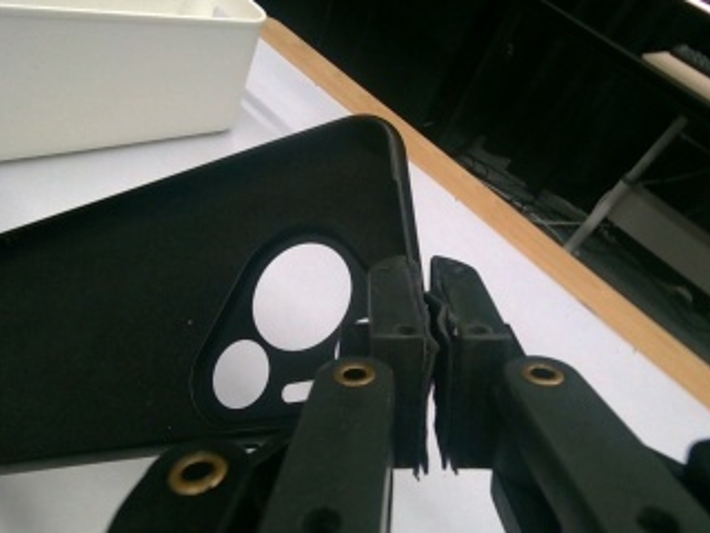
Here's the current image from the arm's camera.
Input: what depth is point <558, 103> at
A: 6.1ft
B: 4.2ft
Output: A
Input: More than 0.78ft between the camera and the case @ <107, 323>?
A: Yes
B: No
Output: B
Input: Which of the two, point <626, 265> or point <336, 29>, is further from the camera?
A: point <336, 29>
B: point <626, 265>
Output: B
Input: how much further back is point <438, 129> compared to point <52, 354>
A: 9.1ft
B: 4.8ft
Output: B
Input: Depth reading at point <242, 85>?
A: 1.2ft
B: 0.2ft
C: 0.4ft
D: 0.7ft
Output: A
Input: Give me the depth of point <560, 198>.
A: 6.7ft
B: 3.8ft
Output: A
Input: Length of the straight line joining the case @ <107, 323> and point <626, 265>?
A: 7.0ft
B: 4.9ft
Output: A
